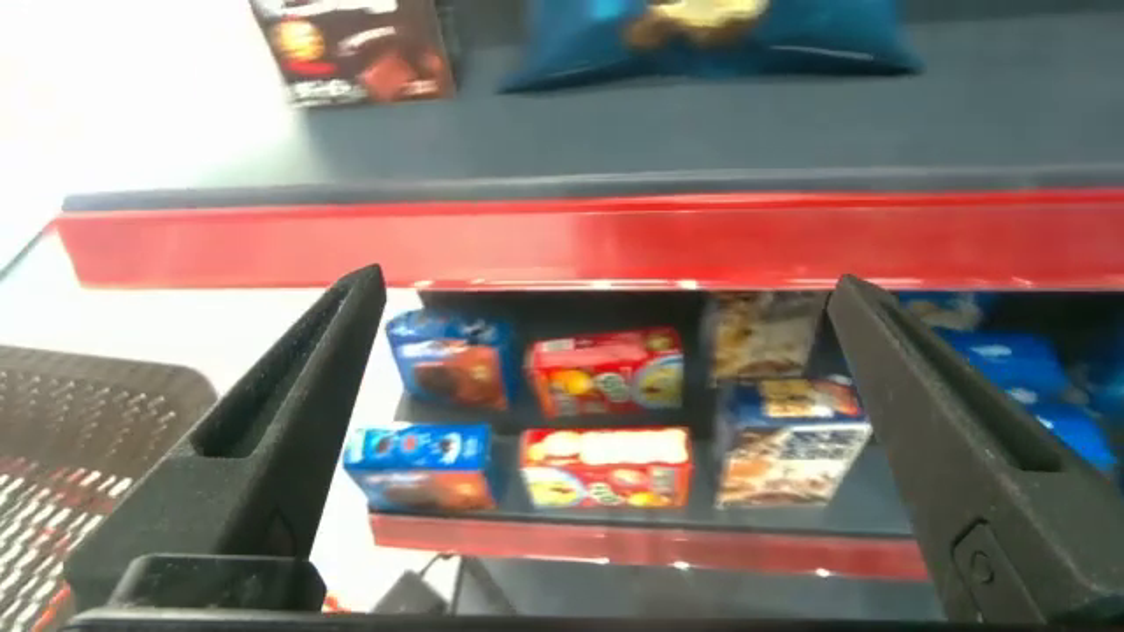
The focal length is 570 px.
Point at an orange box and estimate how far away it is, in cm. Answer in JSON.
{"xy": [606, 466], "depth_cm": 52.6}
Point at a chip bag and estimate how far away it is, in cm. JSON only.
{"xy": [603, 41], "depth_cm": 26.5}
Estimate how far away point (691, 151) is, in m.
0.256
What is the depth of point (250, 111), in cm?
32.5
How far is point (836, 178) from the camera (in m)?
0.233
